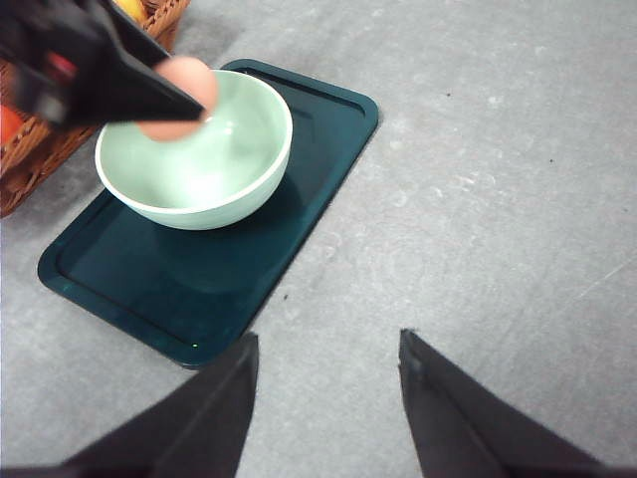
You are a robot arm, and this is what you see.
which of pixel (266, 443) and pixel (318, 266) does the camera see from farther away
A. pixel (266, 443) B. pixel (318, 266)
B

Please report the distance between the lens and pixel (154, 285).
A. 48.8 inches B. 24.6 inches C. 6.2 inches D. 12.4 inches
D

How far from the camera would you say pixel (214, 233) is?
A. 5.5 inches B. 13.2 inches C. 8.5 inches
B

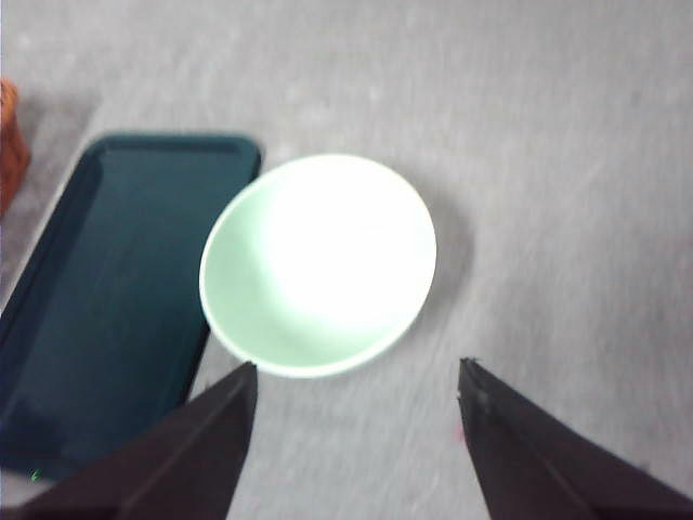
which of pixel (295, 297) and pixel (287, 446) does the camera see from farther away
A. pixel (295, 297) B. pixel (287, 446)
A

Please report the distance between the lens and pixel (195, 297).
A. 4.7 inches B. 13.2 inches C. 2.8 inches D. 7.9 inches
B

How far from the camera would you say pixel (39, 257) is?
A. 14.7 inches B. 9.5 inches
A

